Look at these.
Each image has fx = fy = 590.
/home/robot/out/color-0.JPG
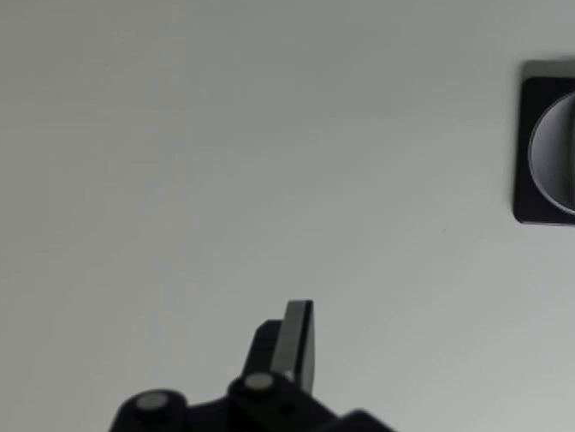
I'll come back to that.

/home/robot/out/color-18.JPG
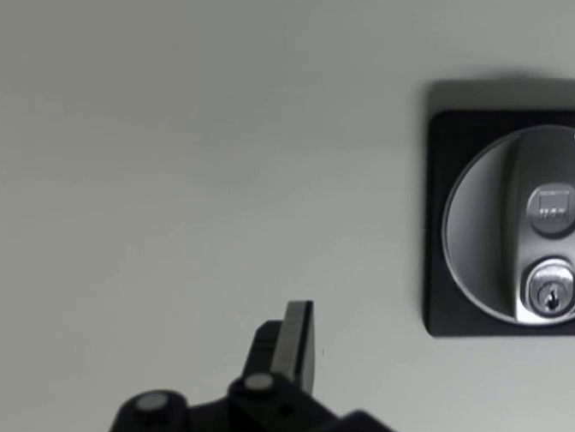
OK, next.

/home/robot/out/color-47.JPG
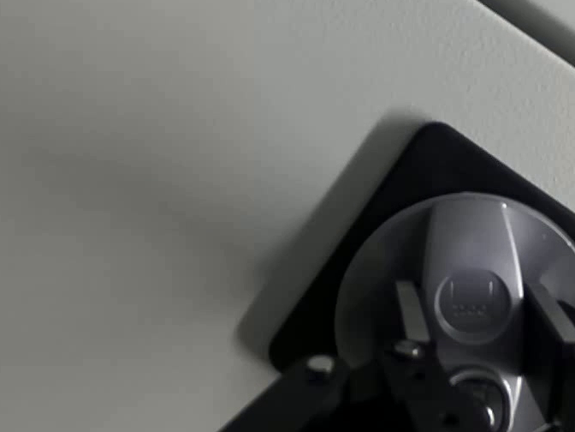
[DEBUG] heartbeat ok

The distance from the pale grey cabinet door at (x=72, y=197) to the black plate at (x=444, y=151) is 110 mm.
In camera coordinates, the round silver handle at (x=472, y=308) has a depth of 154 mm.
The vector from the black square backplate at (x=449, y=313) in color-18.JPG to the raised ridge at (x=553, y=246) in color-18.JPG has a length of 46 mm.
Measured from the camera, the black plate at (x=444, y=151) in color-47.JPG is 159 mm away.
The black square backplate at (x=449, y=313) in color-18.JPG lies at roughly 217 mm from the camera.
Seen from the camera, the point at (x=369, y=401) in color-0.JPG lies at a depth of 352 mm.
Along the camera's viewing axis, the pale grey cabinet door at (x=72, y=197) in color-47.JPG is 183 mm out.
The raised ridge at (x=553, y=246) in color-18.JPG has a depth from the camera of 198 mm.
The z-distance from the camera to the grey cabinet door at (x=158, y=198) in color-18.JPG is 224 mm.
